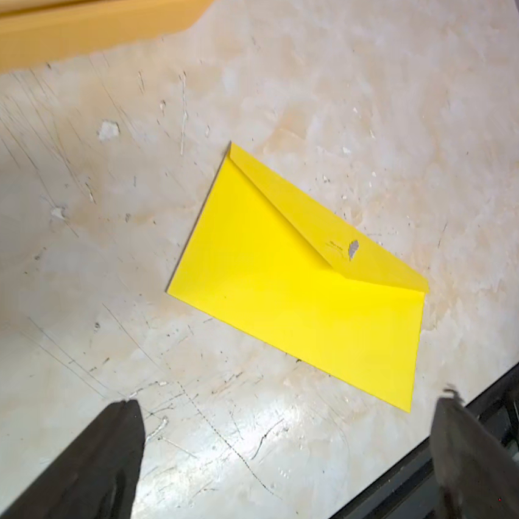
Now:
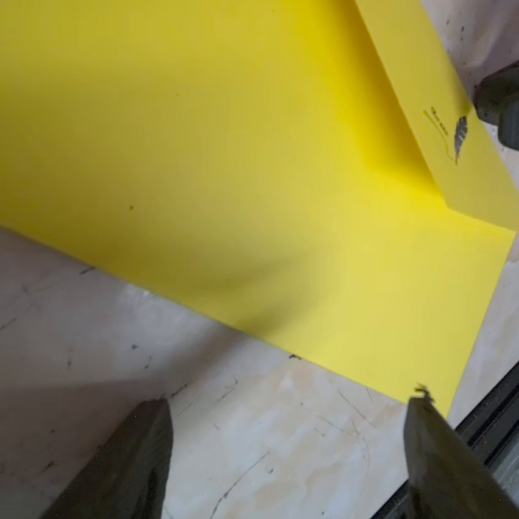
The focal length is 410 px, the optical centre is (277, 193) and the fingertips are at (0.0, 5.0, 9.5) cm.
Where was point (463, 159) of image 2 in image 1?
[356, 258]
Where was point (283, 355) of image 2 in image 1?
[292, 361]
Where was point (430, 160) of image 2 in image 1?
[332, 262]
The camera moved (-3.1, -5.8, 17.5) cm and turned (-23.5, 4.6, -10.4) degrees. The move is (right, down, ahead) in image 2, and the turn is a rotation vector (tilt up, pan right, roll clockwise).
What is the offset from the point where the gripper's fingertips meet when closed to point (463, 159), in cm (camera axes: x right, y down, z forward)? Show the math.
In image 1: (356, 258)
Lens distortion: small
Without the rotation = (356, 258) rotated by (23.5, -4.6, 10.4) degrees = (325, 99)
Shift in x = 325 - 463 = -138 px
Pixels from centre = 325 - 277 = 48 px
Depth = (focal length * move right - pixels from centre * move ahead) / shift = (410 * (-3.1) - 48 * 17.5) / (-138) = (-1271 - 840) / (-138) = -2111 / (-138) = 15.3 cm
Right of the camera = (x - centre x) * depth / focal length = (463 - 277) * 15.3 / 410 = 6.9 cm
Down from the camera = (y - centre y) * depth / focal length = (159 - 193) * 15.3 / 410 = -1.3 cm
From the fingertips = (right, down, depth) - fingertips = (6.9, -1.3, 15.3) - (0.0, 5.0, 9.5) = (6.9, -6.3, 5.8) cm
If I closed now, would that point be between the fingertips? no
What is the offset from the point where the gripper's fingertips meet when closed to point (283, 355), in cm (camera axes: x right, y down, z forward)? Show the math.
In image 1: (292, 361)
Lens distortion: small, but non-square pixels can throw off triangulation
Depth: about 12.2 cm
Right of the camera: about 0.2 cm
Down from the camera: about 4.5 cm
From the fingertips = (right, down, depth) - fingertips = (0.2, 4.5, 12.2) - (0.0, 5.0, 9.5) = (0.2, -0.5, 2.7) cm
If I closed now, would that point be between the fingertips? no
